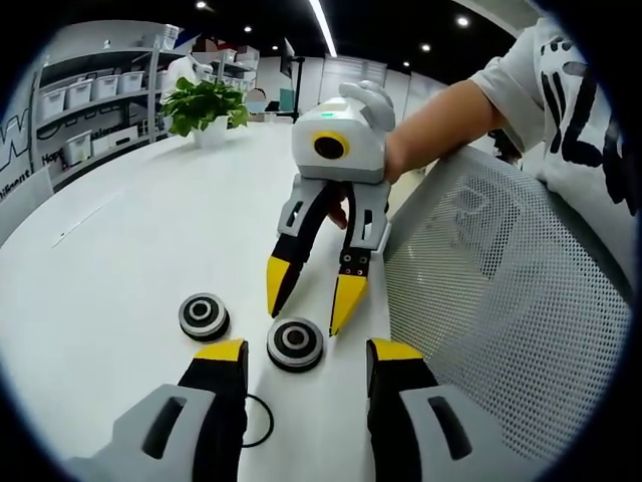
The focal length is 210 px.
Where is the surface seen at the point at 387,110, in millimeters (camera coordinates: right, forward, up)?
(54, 134, 103)

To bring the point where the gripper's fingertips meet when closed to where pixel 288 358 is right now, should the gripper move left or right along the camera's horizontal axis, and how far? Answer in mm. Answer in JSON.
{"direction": "left", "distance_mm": 23}

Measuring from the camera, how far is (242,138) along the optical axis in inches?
34.77

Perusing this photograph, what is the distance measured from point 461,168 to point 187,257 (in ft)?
1.187

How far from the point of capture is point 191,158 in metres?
0.564

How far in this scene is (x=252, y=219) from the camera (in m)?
0.302

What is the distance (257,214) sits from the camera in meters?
0.316

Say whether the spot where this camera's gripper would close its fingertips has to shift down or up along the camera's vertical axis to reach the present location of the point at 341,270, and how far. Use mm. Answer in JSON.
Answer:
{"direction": "up", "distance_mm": 39}

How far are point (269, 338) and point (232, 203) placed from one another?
26.1 cm

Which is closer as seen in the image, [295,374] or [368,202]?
[295,374]

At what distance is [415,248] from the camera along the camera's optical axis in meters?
0.255

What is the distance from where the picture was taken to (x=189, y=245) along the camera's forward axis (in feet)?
0.775

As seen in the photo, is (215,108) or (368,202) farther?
(215,108)

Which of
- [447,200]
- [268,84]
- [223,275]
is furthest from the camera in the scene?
[268,84]

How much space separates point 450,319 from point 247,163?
0.572 metres

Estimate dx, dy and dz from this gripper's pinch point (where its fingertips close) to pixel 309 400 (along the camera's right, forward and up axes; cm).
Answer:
(-0.9, 0.7, -5.3)

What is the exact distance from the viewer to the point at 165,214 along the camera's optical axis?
11.31 inches

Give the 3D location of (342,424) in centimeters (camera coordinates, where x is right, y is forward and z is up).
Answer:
(1.8, 10.9, -12.6)

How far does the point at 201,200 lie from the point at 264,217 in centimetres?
13.7

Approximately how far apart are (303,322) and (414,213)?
8.77 inches

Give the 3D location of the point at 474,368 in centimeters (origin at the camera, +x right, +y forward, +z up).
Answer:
(12.7, 11.3, -9.9)

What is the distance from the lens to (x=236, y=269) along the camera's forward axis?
21.7cm

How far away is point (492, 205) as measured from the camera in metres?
0.165

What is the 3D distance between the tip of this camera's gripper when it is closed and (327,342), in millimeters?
55

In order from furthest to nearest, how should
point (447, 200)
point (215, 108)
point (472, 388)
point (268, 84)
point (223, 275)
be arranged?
point (268, 84) > point (215, 108) > point (447, 200) > point (223, 275) > point (472, 388)

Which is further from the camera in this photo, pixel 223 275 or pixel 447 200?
pixel 447 200

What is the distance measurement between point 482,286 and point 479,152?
6.74 inches
